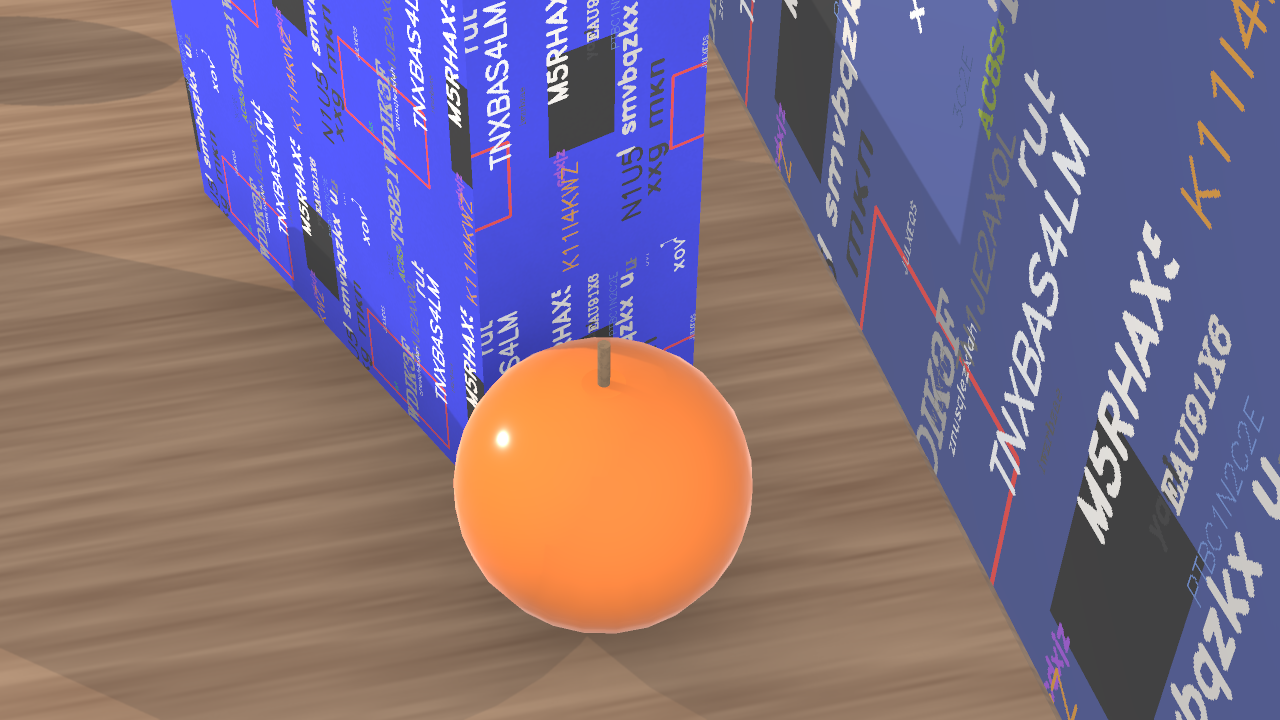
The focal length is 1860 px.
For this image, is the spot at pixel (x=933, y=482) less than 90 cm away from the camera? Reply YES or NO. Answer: YES
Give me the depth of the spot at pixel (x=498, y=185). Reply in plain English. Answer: It's about 36.2 cm away.
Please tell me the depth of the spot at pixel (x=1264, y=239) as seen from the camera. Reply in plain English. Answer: Looks like 36.6 cm.
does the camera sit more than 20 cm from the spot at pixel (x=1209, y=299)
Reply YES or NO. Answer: YES
